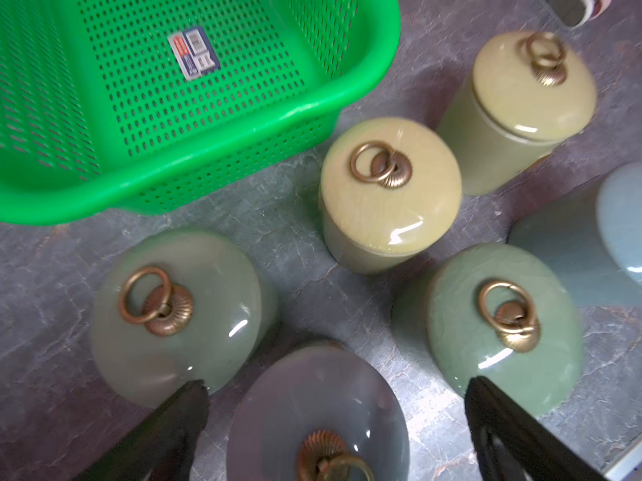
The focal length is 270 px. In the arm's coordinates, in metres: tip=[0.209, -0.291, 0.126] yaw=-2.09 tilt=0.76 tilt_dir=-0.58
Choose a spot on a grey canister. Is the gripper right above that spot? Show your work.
Grey canister: at (317, 408)
Where the gripper would land: (334, 385)
Error right in the image ≈ -0.006 m
Error up in the image ≈ -0.007 m
Image right, in the arm's axes = (cos(yaw), sin(yaw)) = (cos(-2.09), sin(-2.09)) = (-0.496, -0.868)
Image up, in the arm's axes = (-sin(yaw), cos(yaw)) = (0.868, -0.496)
Move = error right * image right + error up * image up = -0.006 * (-0.496, -0.868) + (-0.007) * (0.868, -0.496) = (-0.003, 0.009) m
New position = tip + move = (0.209, -0.291) + (-0.003, 0.009) = (0.206, -0.282) m
Distance to move = sqrt((-0.003)^2 + 0.009^2) = 0.009 m
Lined up (within 0.02 m)? 0.009 < 0.02, so yes
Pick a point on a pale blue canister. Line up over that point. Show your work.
Pale blue canister: at (638, 237)
Where the gripper would land: (334, 385)
Error right in the image ≈ 0.166 m
Error up in the image ≈ 0.063 m
Image right, in the arm's axes = (cos(yaw), sin(yaw)) = (cos(-2.09), sin(-2.09)) = (-0.496, -0.868)
Image up, in the arm's axes = (-sin(yaw), cos(yaw)) = (0.868, -0.496)
Move = error right * image right + error up * image up = 0.166 * (-0.496, -0.868) + 0.063 * (0.868, -0.496) = (-0.028, -0.175) m
New position = tip + move = (0.209, -0.291) + (-0.028, -0.175) = (0.181, -0.466) m
Distance to move = sqrt((-0.028)^2 + (-0.175)^2) = 0.177 m
Lined up to begin with (within 0.02 m)? 0.177 >= 0.02, so no
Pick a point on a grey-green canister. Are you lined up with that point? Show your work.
Grey-green canister: at (179, 317)
Where the gripper would land: (334, 385)
Error right in the image ≈ -0.068 m
Error up in the image ≈ 0.024 m
Image right, in the arm's axes = (cos(yaw), sin(yaw)) = (cos(-2.09), sin(-2.09)) = (-0.496, -0.868)
Image up, in the arm's axes = (-sin(yaw), cos(yaw)) = (0.868, -0.496)
Move = error right * image right + error up * image up = -0.068 * (-0.496, -0.868) + 0.024 * (0.868, -0.496) = (0.055, 0.047) m
New position = tip + move = (0.209, -0.291) + (0.055, 0.047) = (0.264, -0.244) m
Distance to move = sqrt(0.055^2 + 0.047^2) = 0.072 m
Lined up (within 0.02 m)? 0.072 >= 0.02, so no
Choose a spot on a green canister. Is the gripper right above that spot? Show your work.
Green canister: at (492, 329)
Where the gripper would land: (334, 385)
Error right in the image ≈ 0.075 m
Error up in the image ≈ 0.018 m
Image right, in the arm's axes = (cos(yaw), sin(yaw)) = (cos(-2.09), sin(-2.09)) = (-0.496, -0.868)
Image up, in the arm's axes = (-sin(yaw), cos(yaw)) = (0.868, -0.496)
Move = error right * image right + error up * image up = 0.075 * (-0.496, -0.868) + 0.018 * (0.868, -0.496) = (-0.022, -0.074) m
New position = tip + move = (0.209, -0.291) + (-0.022, -0.074) = (0.187, -0.365) m
Distance to move = sqrt((-0.022)^2 + (-0.074)^2) = 0.077 m
Lined up (within 0.02 m)? 0.077 >= 0.02, so no
